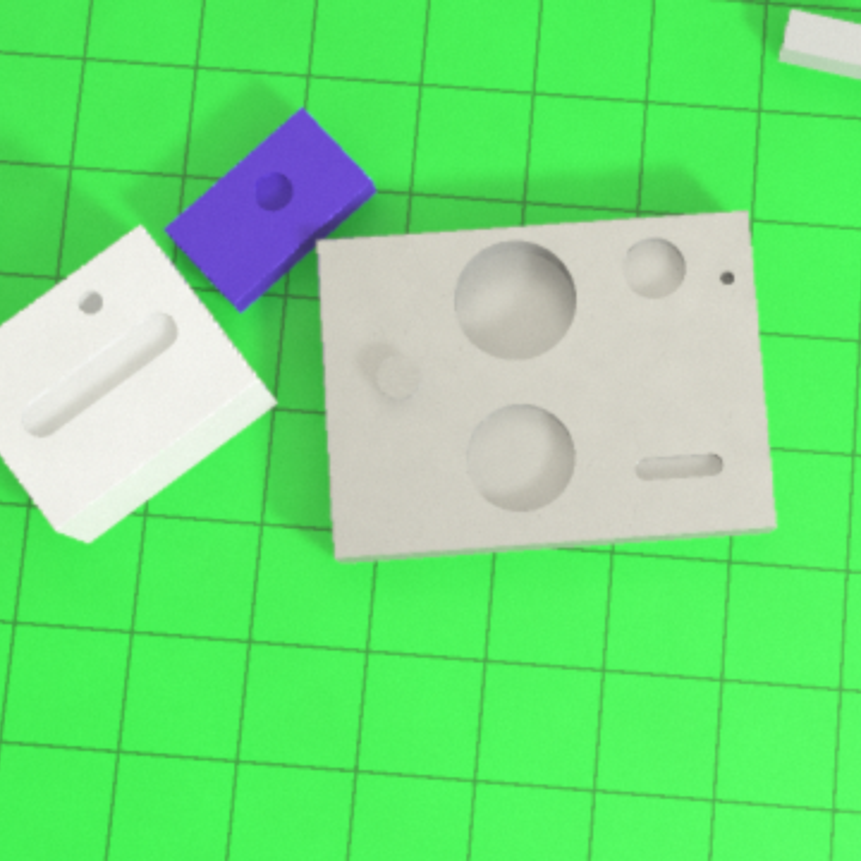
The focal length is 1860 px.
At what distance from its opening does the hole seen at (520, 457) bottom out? Roughly 8 millimeters
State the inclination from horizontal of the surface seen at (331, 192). Roughly 1°
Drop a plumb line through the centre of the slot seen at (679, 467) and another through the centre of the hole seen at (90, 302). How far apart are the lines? Roughly 223 millimeters
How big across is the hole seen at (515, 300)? Roughly 47 millimeters
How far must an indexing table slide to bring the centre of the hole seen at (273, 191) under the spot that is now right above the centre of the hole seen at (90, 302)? Roughly 79 millimeters
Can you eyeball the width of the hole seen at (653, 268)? Roughly 24 millimeters
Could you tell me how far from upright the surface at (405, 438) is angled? Roughly 90°
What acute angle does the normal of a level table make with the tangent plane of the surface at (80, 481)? Roughly 90°
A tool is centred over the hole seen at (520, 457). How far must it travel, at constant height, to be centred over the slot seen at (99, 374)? Roughly 154 millimeters
